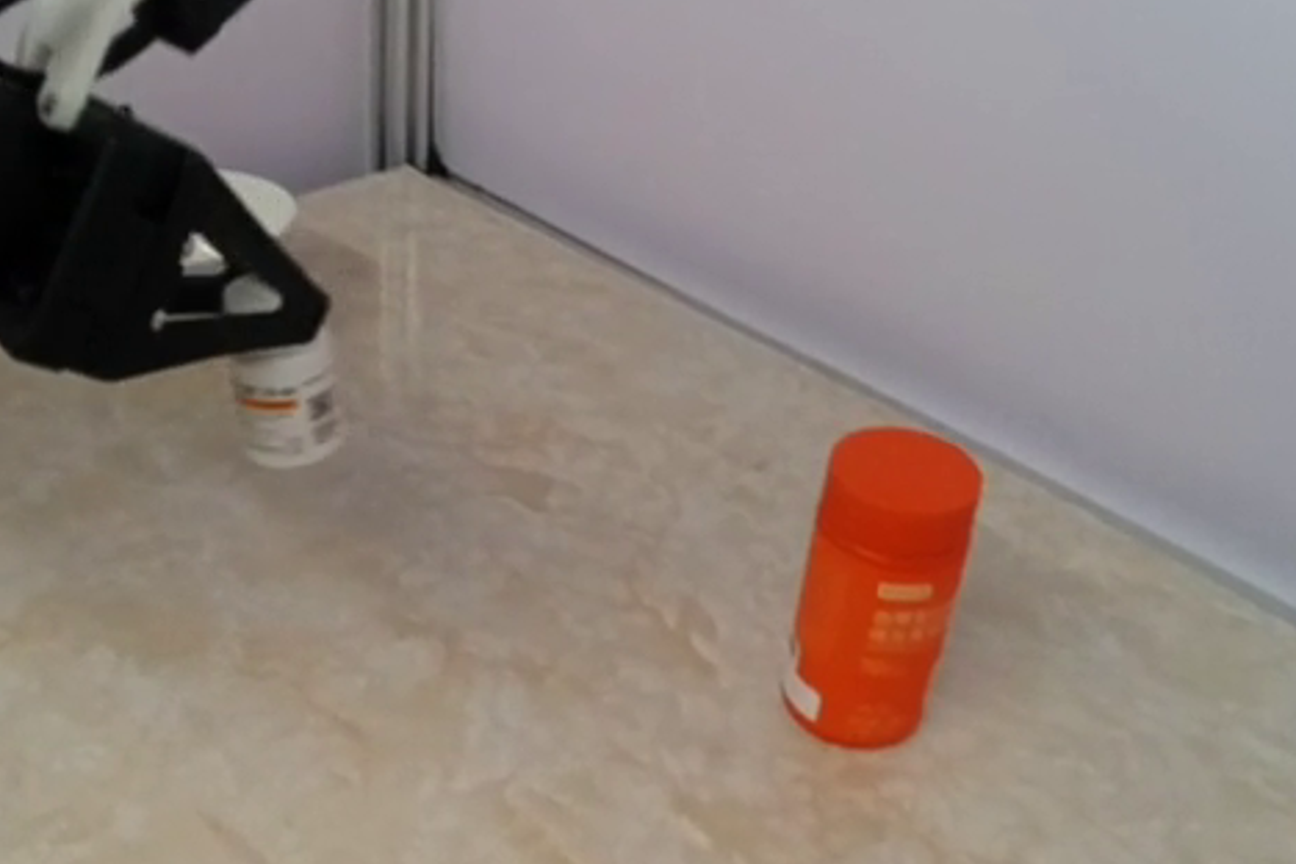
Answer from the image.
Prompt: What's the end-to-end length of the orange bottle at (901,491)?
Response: ~11.5cm.

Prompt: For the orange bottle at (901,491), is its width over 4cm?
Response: Yes.

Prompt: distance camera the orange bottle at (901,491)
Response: ~44.6cm.

